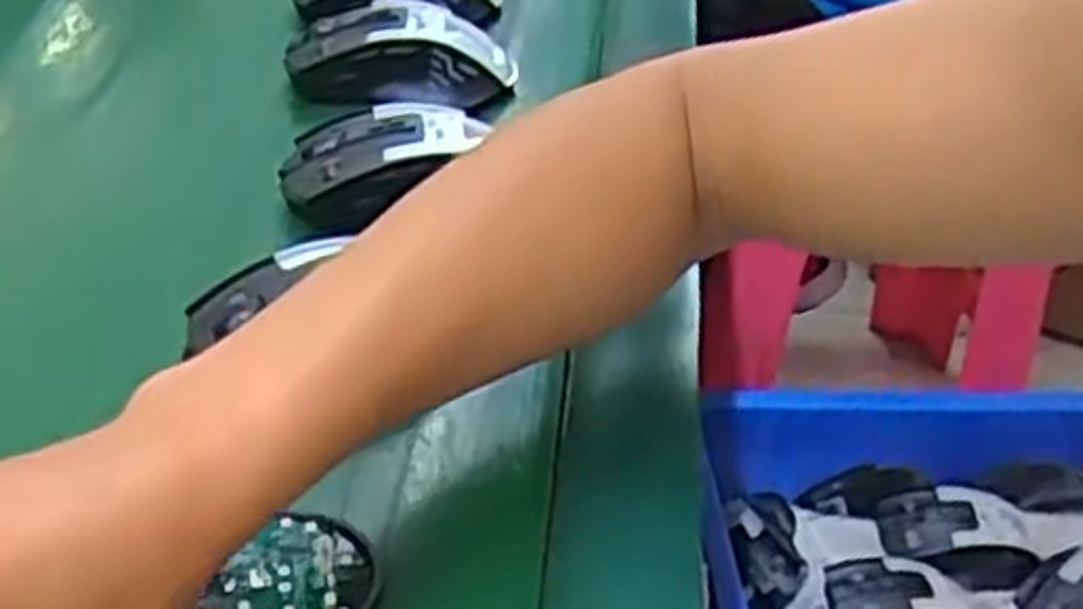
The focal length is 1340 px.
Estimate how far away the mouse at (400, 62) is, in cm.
69.2
